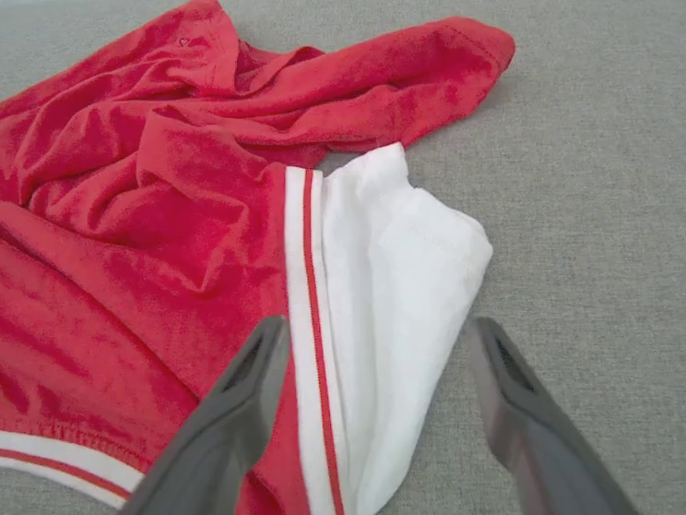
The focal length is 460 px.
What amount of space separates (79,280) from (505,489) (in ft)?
0.667

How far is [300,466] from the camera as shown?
6.71 inches

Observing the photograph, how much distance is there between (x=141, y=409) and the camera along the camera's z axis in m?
0.193

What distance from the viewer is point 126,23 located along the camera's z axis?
0.372m

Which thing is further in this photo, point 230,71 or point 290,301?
point 230,71

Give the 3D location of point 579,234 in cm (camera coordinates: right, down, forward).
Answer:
(11.3, -1.1, 20.9)

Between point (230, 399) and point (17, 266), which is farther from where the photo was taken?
point (17, 266)

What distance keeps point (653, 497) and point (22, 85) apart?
43.6 cm

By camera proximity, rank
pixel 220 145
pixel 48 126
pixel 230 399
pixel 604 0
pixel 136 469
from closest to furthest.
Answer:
pixel 230 399 < pixel 136 469 < pixel 220 145 < pixel 48 126 < pixel 604 0

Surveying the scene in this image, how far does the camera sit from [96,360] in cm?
20.4

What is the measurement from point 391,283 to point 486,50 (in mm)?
141

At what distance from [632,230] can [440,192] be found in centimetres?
9.5

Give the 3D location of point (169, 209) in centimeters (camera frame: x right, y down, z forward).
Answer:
(-8.1, -2.2, 22.1)

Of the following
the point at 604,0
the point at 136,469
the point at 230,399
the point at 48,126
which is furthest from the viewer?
the point at 604,0

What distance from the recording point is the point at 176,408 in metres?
0.191

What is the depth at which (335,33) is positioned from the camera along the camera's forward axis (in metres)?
0.324

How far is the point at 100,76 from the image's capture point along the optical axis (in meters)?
0.279

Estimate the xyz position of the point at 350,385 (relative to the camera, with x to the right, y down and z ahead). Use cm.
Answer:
(0.3, 5.1, 18.1)

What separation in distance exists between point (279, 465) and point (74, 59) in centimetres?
33.0

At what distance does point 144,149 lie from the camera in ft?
0.731

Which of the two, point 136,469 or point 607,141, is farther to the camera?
point 607,141

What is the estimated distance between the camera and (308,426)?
0.175 metres

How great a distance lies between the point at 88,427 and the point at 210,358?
60 mm
